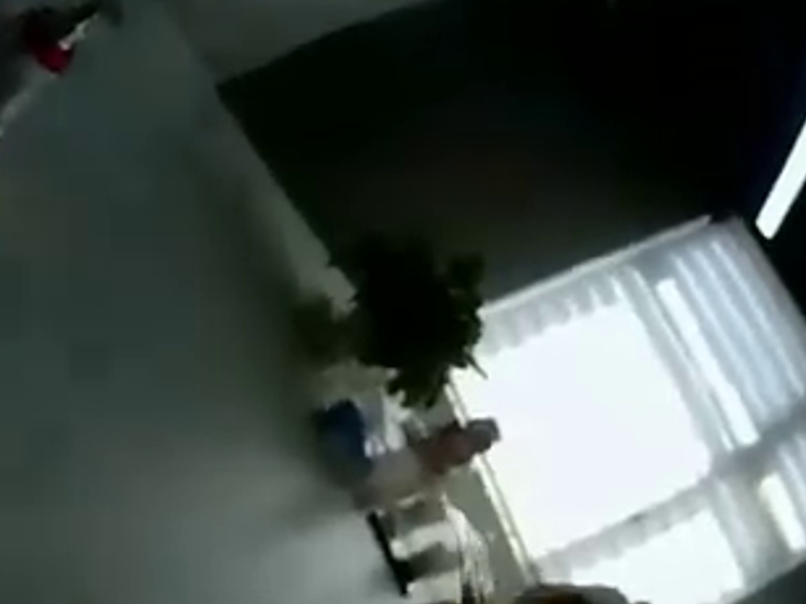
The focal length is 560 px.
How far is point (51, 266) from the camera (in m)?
0.334
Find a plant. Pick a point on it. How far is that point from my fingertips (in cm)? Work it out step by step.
Where the fingertips would meet: pixel (460, 569), depth ≈ 12.4 cm
Plant: pixel (413, 319), depth ≈ 108.9 cm
Forward = object depth - fingertip depth = 108.9 - 12.4 = 96.5 cm
Right of the fingertips ≈ -11.2 cm
Down from the fingertips ≈ -12.2 cm
Straight-line distance = sqrt(forward^2 + right^2 + down^2) = sqrt(96.5^2 + (-11.2)^2 + (-12.2)^2) = 97.9 cm
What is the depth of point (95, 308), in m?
0.384
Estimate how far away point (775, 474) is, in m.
2.276
